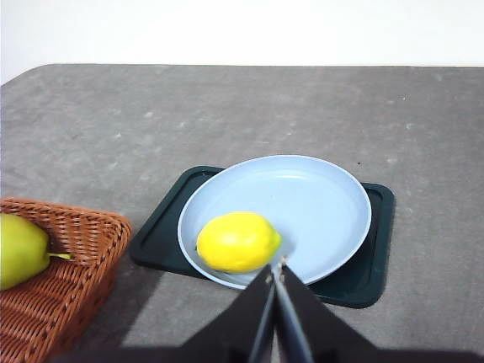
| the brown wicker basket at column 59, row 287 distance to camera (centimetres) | 39 |
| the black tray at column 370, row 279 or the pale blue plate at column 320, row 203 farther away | pale blue plate |
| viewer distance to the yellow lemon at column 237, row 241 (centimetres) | 34 |
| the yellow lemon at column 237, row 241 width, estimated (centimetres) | 8 |
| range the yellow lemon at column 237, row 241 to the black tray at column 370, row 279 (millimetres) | 126 |
